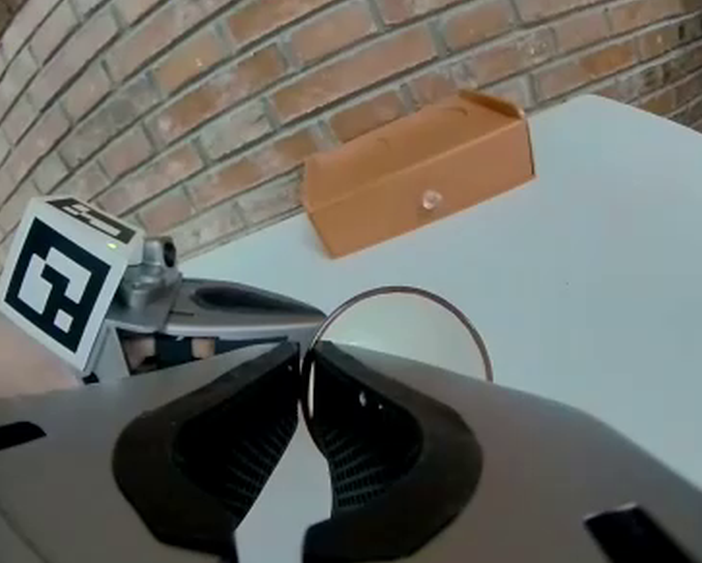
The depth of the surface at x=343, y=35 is 276 millimetres.
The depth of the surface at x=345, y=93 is 328 millimetres.
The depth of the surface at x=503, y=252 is 248 millimetres.
